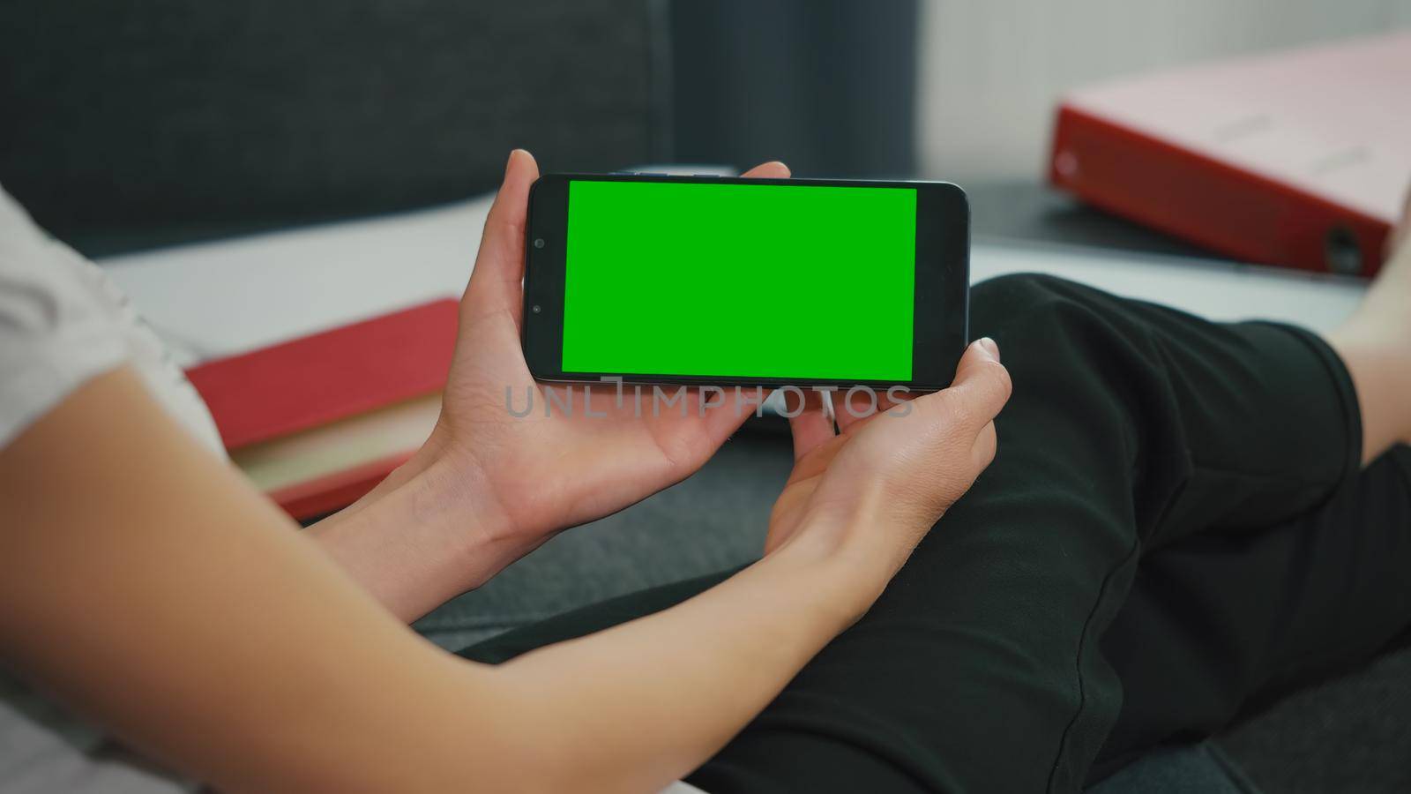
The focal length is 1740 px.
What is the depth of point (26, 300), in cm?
37.8
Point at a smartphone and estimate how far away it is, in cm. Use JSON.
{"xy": [744, 280], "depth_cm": 60.0}
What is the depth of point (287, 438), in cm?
67.3
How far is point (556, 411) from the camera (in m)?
0.571
